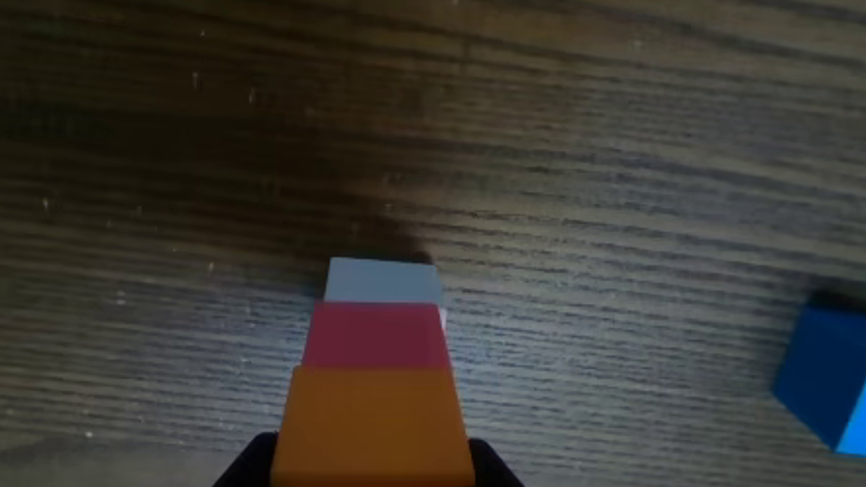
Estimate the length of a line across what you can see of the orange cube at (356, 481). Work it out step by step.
Physical size ≈ 2.5 cm
Endpoints: (271, 481), (472, 481)
Size in pixels = 472 - 271 = 201 px
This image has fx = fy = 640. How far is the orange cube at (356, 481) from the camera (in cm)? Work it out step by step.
Depth = focal length × physical size / size in pixels = 640 × 2.5 / 201 = 8.0 cm
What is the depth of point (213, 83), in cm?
14.3
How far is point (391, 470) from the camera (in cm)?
8.1
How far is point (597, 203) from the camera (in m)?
0.151
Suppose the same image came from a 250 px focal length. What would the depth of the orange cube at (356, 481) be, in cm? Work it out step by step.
Depth = focal length × physical size / size in pixels = 250 × 2.5 / 201 = 3.1 cm
